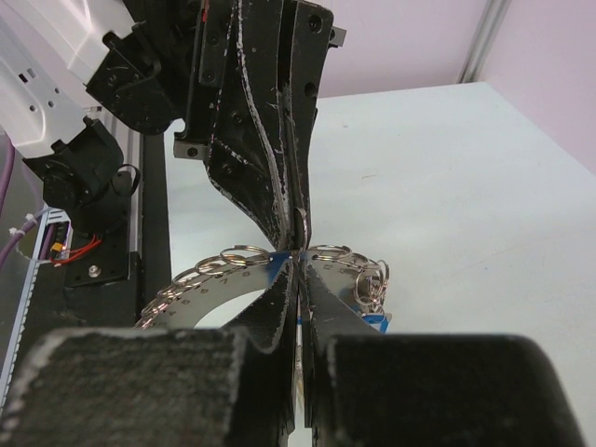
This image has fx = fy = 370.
The range from the camera to the point at (421, 74) is 82.1 centimeters.
The depth at the point at (274, 150) is 17.1 centimeters.
The point at (439, 31) is at a depth of 75.5 centimeters.
Of the two, the point at (477, 65) and the point at (415, 324), the farther is the point at (477, 65).
